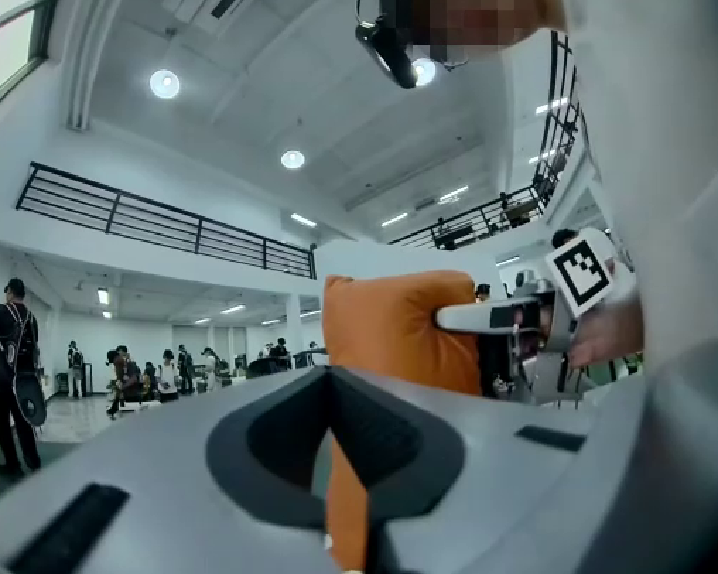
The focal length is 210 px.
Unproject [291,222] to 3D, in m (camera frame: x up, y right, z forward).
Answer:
(2.299, -2.388, 7.148)

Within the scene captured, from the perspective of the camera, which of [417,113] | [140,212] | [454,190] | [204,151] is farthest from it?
[454,190]

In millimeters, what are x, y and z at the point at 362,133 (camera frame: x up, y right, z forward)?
(4009, 187, 4794)

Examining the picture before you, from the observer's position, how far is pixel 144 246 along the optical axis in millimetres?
2198

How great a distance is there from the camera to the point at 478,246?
492.9 centimetres

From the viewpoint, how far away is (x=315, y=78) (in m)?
3.104

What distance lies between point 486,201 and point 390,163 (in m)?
4.933

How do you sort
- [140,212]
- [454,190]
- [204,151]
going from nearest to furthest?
1. [140,212]
2. [204,151]
3. [454,190]

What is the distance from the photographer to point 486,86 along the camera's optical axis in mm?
3369

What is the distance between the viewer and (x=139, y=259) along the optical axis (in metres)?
2.100

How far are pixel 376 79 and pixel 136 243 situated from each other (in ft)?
18.146

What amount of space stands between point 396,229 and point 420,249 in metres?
5.722

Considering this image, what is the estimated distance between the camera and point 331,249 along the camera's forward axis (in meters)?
5.307

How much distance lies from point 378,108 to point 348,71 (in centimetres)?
120.2

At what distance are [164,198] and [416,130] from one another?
6.250 meters

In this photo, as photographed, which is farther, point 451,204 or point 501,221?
point 451,204

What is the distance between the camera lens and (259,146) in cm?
434.8

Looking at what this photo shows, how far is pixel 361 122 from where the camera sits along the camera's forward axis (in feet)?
14.498

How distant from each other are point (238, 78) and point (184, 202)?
270.1 centimetres

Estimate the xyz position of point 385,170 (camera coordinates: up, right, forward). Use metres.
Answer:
(3.761, 0.925, 6.344)

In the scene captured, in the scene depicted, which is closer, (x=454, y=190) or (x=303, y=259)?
(x=303, y=259)

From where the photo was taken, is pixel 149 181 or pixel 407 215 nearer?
pixel 149 181

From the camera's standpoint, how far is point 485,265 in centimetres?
362.6
